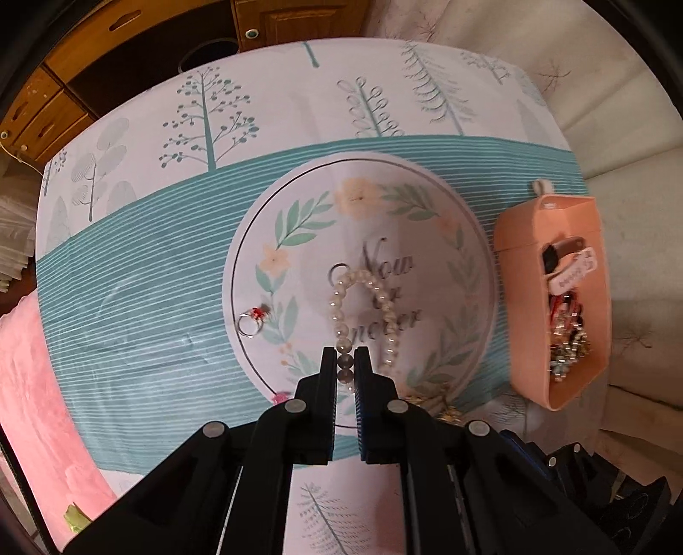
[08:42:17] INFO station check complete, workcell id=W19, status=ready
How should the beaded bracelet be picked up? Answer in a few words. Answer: Gently, without pulling the string.
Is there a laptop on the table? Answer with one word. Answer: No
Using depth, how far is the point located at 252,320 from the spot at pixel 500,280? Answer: Approx. 193mm
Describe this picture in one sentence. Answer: A black two-fingered gripper reaches over a table with a teal and white leafy cover, where a pearly bead bracelet, a ring and an orange-pink box of small items can be seen.
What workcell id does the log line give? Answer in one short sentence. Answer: The workcell id is W19.
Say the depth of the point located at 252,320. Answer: Approx. 164mm
